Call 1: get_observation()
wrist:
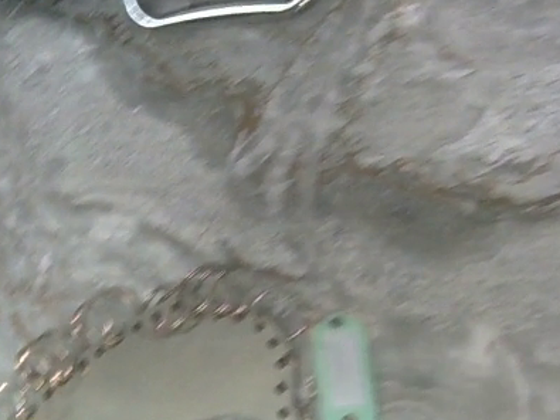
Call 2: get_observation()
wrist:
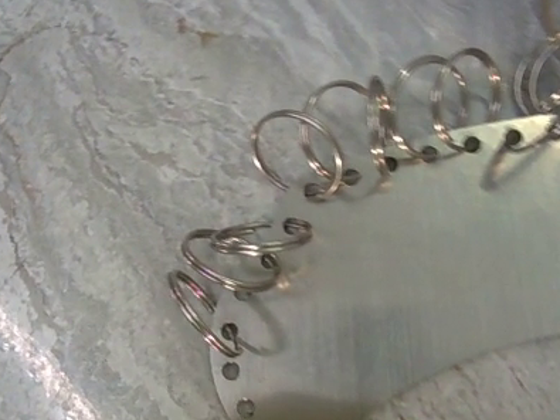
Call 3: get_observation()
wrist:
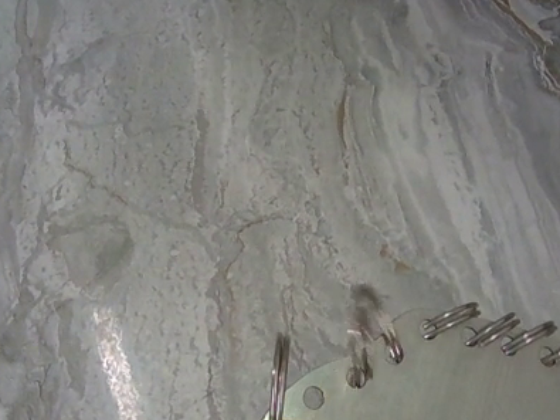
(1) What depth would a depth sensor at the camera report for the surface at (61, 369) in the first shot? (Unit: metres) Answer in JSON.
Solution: {"value_m": 0.237}
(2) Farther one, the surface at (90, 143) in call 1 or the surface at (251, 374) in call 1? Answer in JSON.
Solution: {"value": "surface at (90, 143) in call 1"}
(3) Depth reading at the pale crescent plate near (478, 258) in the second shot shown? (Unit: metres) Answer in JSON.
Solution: {"value_m": 0.128}
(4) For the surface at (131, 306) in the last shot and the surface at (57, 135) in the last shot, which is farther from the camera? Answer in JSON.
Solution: {"value": "surface at (57, 135) in the last shot"}
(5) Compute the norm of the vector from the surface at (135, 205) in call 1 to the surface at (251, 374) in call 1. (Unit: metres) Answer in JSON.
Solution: {"value_m": 0.099}
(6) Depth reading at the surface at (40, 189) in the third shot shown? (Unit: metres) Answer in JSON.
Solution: {"value_m": 0.229}
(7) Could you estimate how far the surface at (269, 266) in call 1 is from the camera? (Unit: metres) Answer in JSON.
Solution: {"value_m": 0.242}
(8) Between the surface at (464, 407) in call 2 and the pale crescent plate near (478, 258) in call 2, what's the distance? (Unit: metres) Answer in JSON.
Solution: {"value_m": 0.034}
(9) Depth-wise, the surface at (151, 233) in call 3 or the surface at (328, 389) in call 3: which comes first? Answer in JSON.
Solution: {"value": "surface at (328, 389) in call 3"}
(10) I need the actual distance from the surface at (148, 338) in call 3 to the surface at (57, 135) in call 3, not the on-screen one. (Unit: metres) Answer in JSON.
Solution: {"value_m": 0.104}
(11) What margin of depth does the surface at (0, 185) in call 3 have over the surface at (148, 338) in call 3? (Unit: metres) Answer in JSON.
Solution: {"value_m": 0.043}
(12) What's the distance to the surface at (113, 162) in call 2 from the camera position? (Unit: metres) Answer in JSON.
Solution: {"value_m": 0.143}
